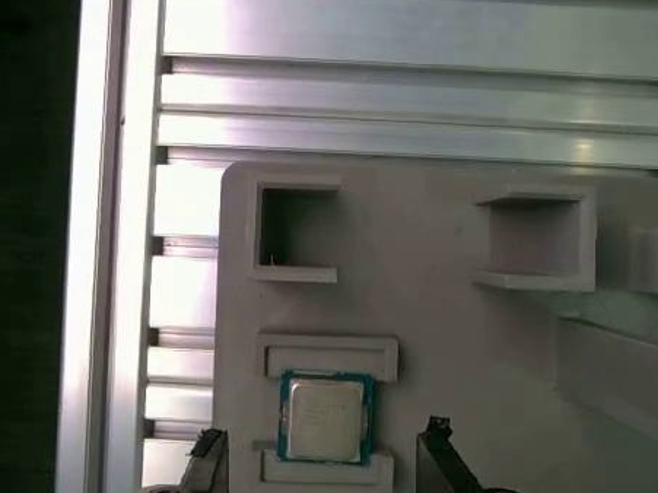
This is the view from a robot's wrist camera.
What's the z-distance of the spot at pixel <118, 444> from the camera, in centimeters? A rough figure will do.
25cm
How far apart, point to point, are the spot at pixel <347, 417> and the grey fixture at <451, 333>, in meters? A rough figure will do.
0.06m
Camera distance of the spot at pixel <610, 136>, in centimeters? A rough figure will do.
26cm
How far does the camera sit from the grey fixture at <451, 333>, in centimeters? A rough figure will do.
25cm
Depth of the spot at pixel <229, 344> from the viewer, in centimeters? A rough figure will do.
25cm
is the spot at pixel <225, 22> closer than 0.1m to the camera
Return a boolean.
False
